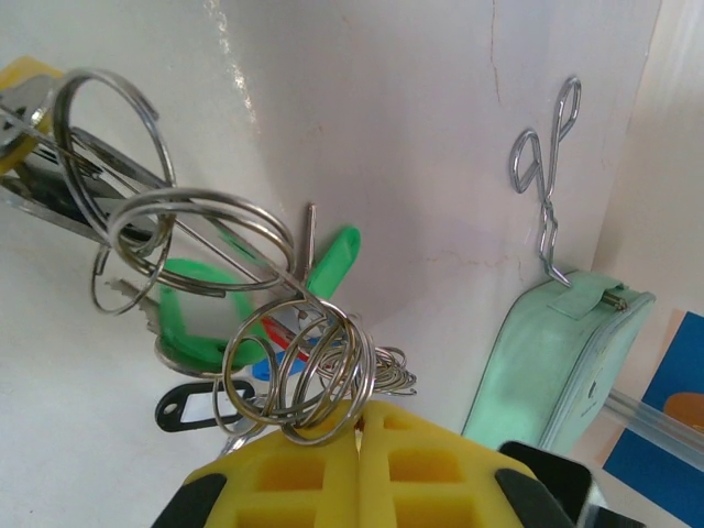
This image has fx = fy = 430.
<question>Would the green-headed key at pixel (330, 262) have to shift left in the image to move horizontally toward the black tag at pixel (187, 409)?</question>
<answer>Yes</answer>
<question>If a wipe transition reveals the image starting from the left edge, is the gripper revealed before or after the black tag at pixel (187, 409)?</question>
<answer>After</answer>
